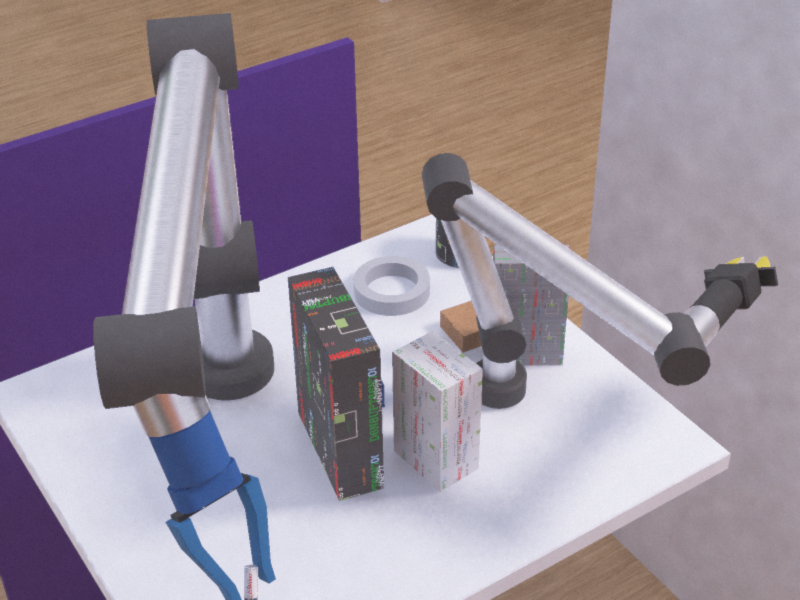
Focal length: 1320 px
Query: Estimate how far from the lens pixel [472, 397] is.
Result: ~1.53 metres
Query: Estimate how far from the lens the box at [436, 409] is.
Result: ~1.51 metres
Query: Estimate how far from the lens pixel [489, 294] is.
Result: ~1.60 metres
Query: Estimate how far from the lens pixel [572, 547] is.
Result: ~1.54 metres
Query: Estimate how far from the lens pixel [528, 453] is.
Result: ~1.64 metres
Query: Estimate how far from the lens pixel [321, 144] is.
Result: ~2.19 metres
